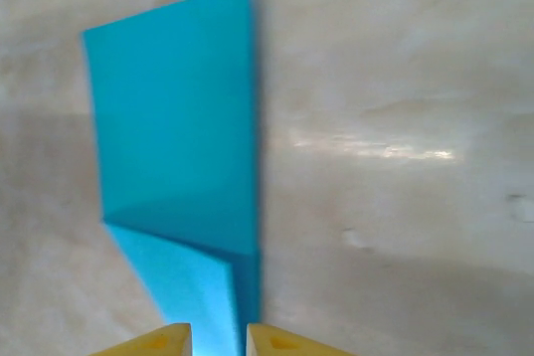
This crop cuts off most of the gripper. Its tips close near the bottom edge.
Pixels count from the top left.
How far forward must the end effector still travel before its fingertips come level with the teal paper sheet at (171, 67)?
11.4 cm or so.

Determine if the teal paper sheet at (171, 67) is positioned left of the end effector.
Yes

